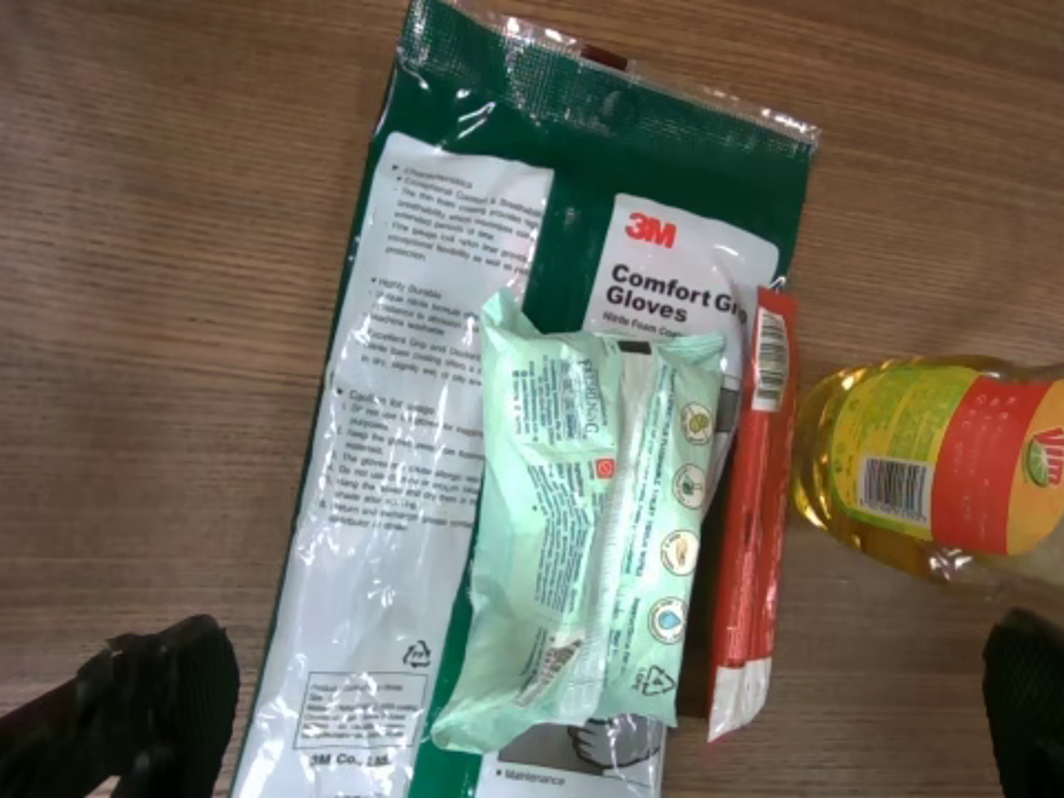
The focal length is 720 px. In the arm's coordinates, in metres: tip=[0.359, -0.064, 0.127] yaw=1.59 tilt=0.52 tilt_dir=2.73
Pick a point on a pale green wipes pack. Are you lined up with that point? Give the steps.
Pale green wipes pack: pixel (601, 400)
Spot straight below the gripper: (519, 525)
Error right in the picture ~ 0.021 m
Error up in the picture ~ 0.035 m
Picture right, in the arm's axes = (cos(yaw), sin(yaw)) = (cos(1.59), sin(1.59)) = (-0.019, 1.000)
Picture up, in the arm's axes = (-sin(yaw), cos(yaw)) = (-1.000, -0.019)
Move = error right * picture right + error up * picture up = 0.021 * (-0.019, 1.000) + 0.035 * (-1.000, -0.019) = (-0.035, 0.020) m
Target = tip + move = (0.359, -0.064) + (-0.035, 0.020) = (0.324, -0.044) m
Distance to move = sqrt((-0.035)**2 + 0.020**2) = 0.040 m
Lined up (within 0.02 m)? 0.040 >= 0.02, so no
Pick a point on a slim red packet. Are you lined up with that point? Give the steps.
Slim red packet: pixel (750, 568)
Spot straight below the gripper: (519, 525)
Error right in the picture ~ 0.075 m
Error up in the picture ~ -0.018 m
Picture right, in the arm's axes = (cos(yaw), sin(yaw)) = (cos(1.59), sin(1.59)) = (-0.019, 1.000)
Picture up, in the arm's axes = (-sin(yaw), cos(yaw)) = (-1.000, -0.019)
Move = error right * picture right + error up * picture up = 0.075 * (-0.019, 1.000) + (-0.018) * (-1.000, -0.019) = (0.017, 0.075) m
Target = tip + move = (0.359, -0.064) + (0.017, 0.075) = (0.376, 0.011) m
Distance to move = sqrt(0.017**2 + 0.075**2) = 0.077 m
Lined up (within 0.02 m)? 0.077 >= 0.02, so no
